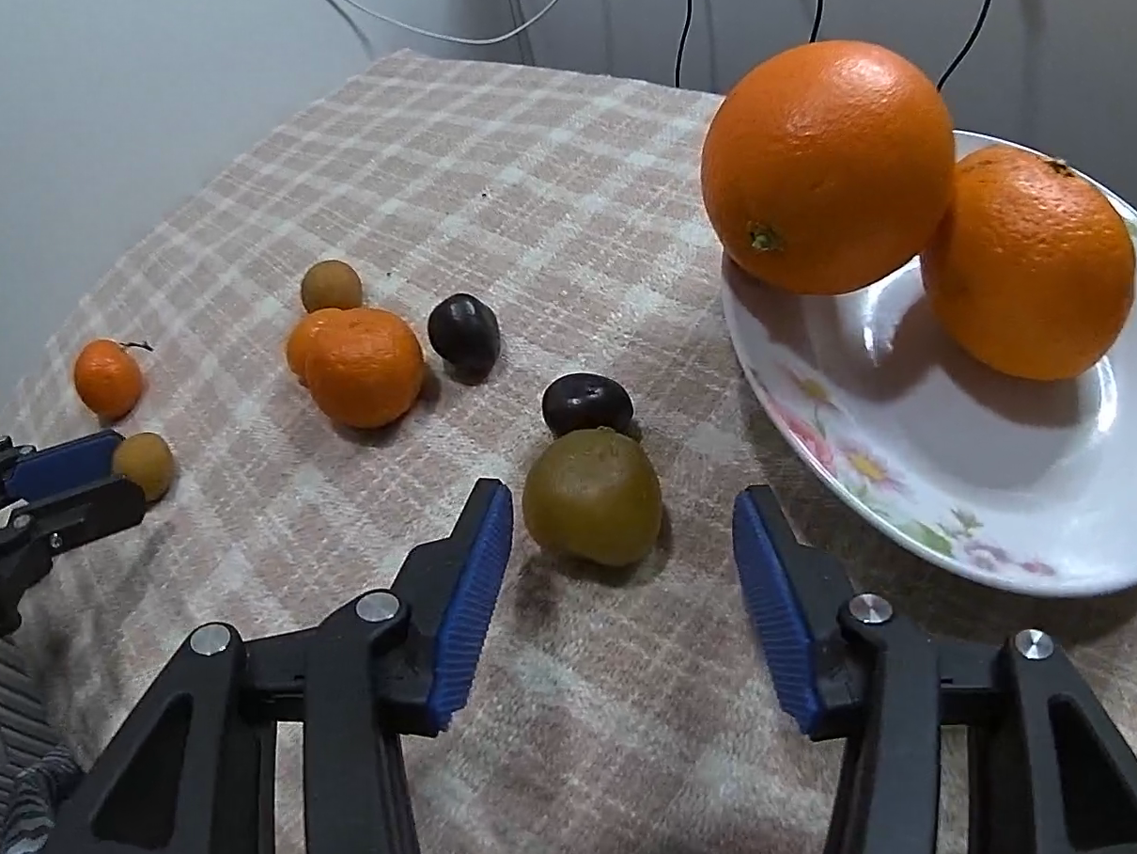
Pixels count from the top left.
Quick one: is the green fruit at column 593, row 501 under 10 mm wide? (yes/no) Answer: no
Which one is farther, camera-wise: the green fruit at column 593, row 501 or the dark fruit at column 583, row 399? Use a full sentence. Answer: Of the green fruit at column 593, row 501 and the dark fruit at column 583, row 399, the one with the larger depth is the dark fruit.
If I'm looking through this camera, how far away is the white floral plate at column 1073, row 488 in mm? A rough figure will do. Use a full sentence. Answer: The camera sees the white floral plate at column 1073, row 488 at a depth of 118 mm.
